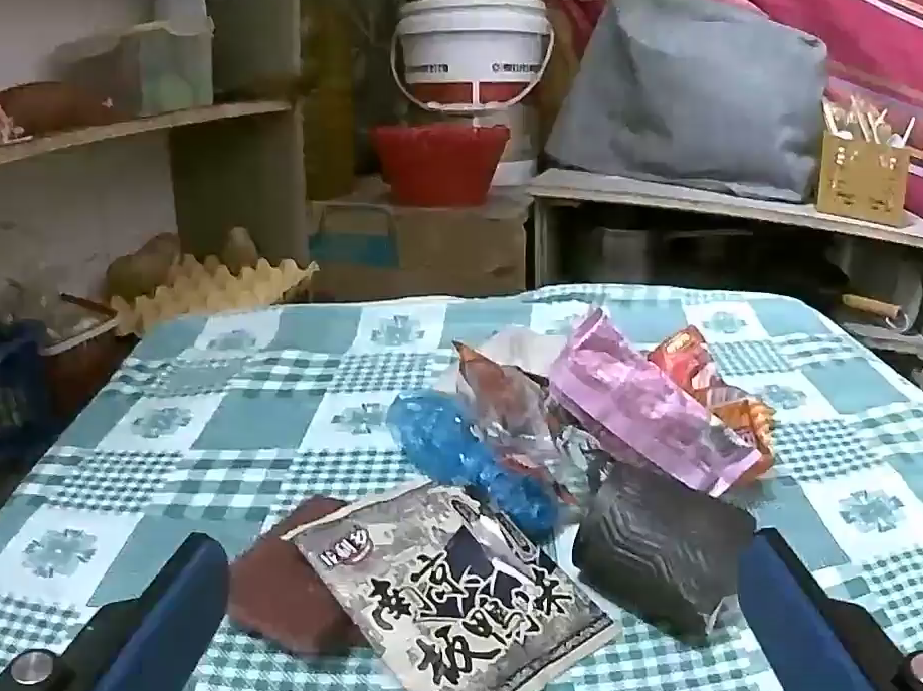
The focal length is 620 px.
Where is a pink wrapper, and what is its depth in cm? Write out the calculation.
Location: (641, 410)
Edge pixels: (616, 456), (679, 385)
Span in the image = √((679 - 616)² + (456 - 385)²) = 95 px
Physical span ≈ 4.6 cm
Depth = focal length × physical span / span in the image = 620 × 4.6 / 95 = 30.0 cm
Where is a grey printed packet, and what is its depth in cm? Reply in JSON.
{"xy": [471, 621], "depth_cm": 23.3}
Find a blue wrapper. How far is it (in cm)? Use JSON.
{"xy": [460, 460], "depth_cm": 32.9}
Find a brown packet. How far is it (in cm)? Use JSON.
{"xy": [280, 601], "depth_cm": 23.7}
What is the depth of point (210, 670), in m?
0.226
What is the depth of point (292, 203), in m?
0.905
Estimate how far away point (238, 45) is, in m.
0.810
